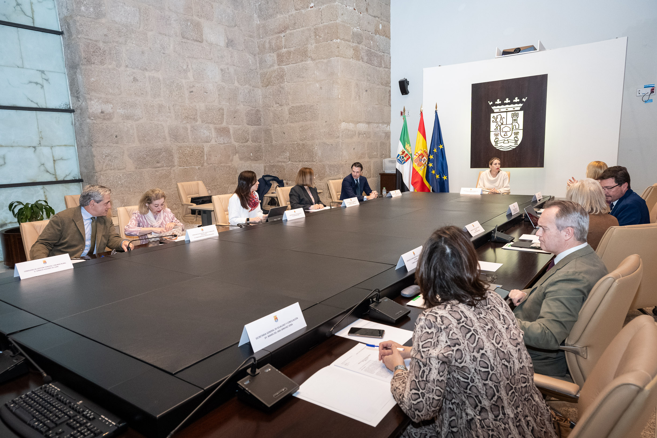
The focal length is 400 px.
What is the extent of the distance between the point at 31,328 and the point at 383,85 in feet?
23.0

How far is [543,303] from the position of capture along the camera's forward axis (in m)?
1.58

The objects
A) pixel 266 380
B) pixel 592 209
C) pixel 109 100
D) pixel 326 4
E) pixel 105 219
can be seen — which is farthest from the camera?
pixel 326 4

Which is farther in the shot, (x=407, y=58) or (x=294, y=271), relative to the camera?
(x=407, y=58)

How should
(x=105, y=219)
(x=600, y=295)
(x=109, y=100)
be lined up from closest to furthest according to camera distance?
(x=600, y=295)
(x=105, y=219)
(x=109, y=100)

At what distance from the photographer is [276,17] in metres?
6.91

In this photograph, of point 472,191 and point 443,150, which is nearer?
point 472,191

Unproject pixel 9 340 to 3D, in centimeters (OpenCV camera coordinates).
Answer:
(-109, 42, 138)

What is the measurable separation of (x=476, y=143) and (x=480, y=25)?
6.52 ft

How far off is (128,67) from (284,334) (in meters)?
5.41

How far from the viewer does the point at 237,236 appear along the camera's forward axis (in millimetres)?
3037

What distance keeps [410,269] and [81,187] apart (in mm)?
5209

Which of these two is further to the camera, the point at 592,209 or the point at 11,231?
the point at 11,231

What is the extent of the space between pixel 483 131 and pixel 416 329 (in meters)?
5.90

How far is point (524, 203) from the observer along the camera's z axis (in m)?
4.29

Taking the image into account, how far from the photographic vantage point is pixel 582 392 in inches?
48.3

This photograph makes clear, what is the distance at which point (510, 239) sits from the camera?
2.75 meters

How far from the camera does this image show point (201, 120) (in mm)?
6508

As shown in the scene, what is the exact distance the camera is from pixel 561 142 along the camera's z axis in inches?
227

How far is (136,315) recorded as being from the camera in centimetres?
153

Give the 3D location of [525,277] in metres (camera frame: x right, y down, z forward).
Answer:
(0.99, 0.29, 2.04)

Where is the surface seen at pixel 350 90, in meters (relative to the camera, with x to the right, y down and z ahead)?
(0.37, -2.15, 6.75)

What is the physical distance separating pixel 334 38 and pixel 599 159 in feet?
13.9
